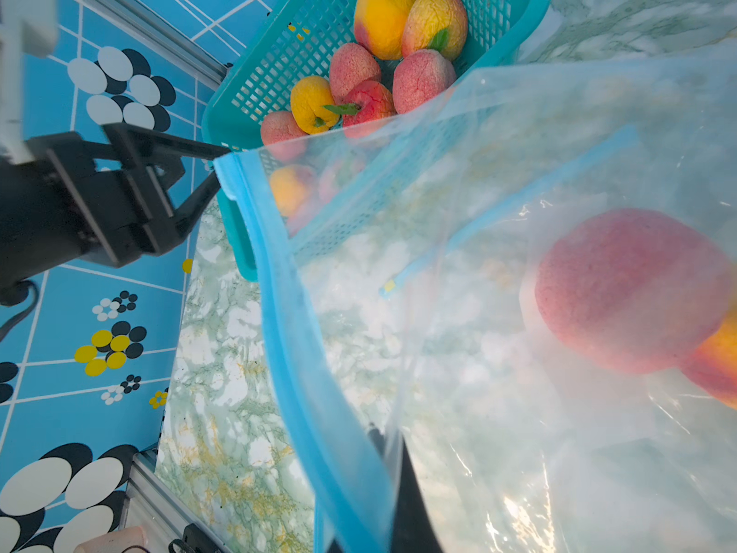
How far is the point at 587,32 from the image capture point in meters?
0.282

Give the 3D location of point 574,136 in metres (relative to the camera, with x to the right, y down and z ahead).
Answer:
(0.186, -0.119, 0.275)

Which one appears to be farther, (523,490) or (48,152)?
(523,490)

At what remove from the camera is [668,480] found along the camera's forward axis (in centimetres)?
21.7

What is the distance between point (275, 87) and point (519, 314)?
1.353 feet

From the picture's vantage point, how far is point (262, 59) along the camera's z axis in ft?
1.301

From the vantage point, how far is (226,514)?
445 millimetres

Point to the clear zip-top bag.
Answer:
[488,335]

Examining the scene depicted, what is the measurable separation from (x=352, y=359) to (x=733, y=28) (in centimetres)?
42.0

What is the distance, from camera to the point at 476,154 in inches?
12.24

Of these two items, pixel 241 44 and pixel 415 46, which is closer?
pixel 415 46

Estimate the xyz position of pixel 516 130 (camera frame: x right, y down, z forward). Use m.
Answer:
(0.144, -0.133, 0.296)

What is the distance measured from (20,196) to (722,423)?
1.425ft

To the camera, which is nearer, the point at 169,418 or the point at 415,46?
the point at 415,46

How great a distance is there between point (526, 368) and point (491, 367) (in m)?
0.029

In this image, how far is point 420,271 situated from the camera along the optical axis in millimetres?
333

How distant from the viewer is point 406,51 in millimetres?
321

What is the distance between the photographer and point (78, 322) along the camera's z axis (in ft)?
1.677
